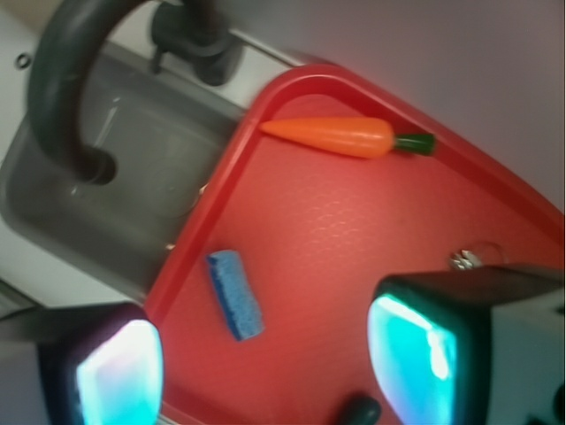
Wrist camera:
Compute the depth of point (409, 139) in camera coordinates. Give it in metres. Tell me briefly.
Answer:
Relative to the camera, point (409, 139) sits at a depth of 0.21 metres.
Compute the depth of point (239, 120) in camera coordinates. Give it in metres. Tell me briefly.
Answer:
Relative to the camera, point (239, 120) sits at a depth of 0.22 metres.
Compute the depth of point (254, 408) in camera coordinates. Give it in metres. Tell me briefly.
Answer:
Relative to the camera, point (254, 408) sits at a depth of 0.23 metres.
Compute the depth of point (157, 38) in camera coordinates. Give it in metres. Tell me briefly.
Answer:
Relative to the camera, point (157, 38) sits at a depth of 0.18 metres.
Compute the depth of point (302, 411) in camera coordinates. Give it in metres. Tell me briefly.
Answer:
Relative to the camera, point (302, 411) sits at a depth of 0.23 metres.
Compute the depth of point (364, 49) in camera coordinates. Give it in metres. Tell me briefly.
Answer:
Relative to the camera, point (364, 49) sits at a depth of 0.18 metres.
